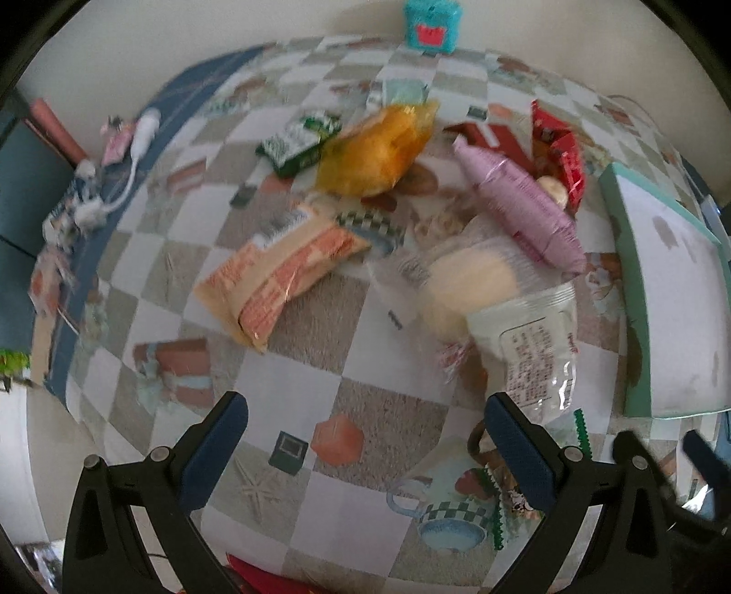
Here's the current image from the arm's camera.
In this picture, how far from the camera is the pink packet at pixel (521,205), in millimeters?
Looks like 130mm.
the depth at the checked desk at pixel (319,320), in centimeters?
17.6cm from the camera.
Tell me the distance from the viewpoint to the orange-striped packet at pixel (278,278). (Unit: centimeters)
14.5cm from the camera.
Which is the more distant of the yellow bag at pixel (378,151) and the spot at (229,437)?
The farther one is the yellow bag at pixel (378,151).
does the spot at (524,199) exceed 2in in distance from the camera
yes
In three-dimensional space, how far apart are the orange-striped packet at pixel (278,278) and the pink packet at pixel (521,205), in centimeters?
roughly 14.0cm
